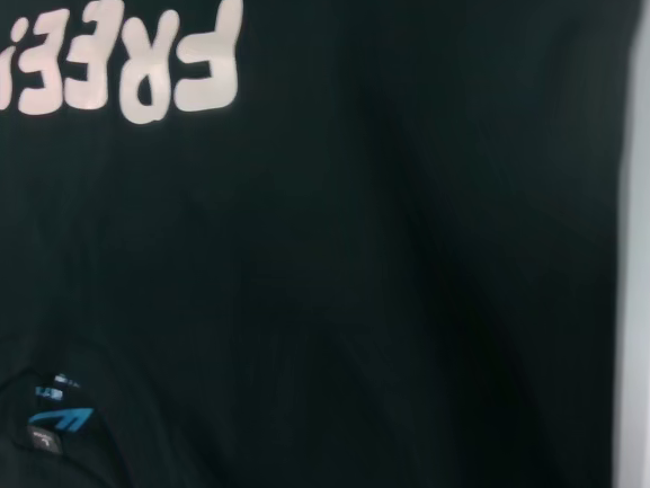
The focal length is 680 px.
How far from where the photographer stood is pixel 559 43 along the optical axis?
206 millimetres

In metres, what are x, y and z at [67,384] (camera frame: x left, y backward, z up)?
(0.117, -0.314, -0.064)

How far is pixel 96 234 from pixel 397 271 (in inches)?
6.16

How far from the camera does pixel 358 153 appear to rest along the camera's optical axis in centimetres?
24.1

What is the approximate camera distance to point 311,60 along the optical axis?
257 mm

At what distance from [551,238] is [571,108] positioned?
39 mm

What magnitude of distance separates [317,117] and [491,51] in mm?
68

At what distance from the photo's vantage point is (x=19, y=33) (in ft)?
1.222

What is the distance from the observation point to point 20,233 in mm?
349

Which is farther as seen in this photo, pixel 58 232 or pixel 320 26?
pixel 58 232

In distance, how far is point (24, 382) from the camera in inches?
13.06

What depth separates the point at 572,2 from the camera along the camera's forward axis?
0.672ft

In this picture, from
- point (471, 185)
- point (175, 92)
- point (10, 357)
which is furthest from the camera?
point (10, 357)

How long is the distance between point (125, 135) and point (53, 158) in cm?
5.3

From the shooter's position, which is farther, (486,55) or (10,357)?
(10,357)

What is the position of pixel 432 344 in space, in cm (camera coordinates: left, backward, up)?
(-3.4, -21.8, -3.2)

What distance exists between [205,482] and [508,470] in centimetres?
11.9

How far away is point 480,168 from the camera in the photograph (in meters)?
0.216

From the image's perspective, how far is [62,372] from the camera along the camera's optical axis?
1.040 ft

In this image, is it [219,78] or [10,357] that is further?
[10,357]

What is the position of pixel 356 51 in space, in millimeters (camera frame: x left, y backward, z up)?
(-11, -246, 69)

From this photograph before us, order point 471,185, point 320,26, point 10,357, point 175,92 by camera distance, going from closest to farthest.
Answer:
point 471,185 → point 320,26 → point 175,92 → point 10,357

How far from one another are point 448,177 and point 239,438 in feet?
0.407
